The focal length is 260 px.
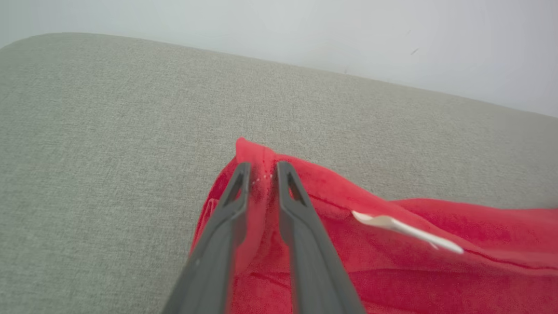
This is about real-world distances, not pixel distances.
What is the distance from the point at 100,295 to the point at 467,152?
0.341m

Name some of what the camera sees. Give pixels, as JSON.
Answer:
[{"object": "white label", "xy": [407, 228]}, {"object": "red hem", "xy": [261, 191]}]

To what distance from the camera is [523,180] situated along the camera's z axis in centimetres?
27.4

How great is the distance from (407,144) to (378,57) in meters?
0.320

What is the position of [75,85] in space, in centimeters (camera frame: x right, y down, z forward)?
(-19.7, -6.9, 22.5)

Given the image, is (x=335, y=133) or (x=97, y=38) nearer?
(x=335, y=133)

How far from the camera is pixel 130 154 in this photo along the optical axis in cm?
18.6

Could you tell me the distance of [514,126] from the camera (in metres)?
0.365

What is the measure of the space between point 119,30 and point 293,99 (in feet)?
1.301

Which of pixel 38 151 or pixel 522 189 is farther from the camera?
pixel 522 189

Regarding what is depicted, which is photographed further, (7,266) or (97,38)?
(97,38)

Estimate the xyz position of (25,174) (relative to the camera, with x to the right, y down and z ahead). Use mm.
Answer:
(-176, 13, 160)

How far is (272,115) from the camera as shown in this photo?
0.813 feet

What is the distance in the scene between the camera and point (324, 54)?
0.503m

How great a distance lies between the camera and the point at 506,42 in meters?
0.504

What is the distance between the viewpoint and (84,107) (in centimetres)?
20.9

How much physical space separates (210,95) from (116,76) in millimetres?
100

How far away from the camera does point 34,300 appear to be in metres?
0.122
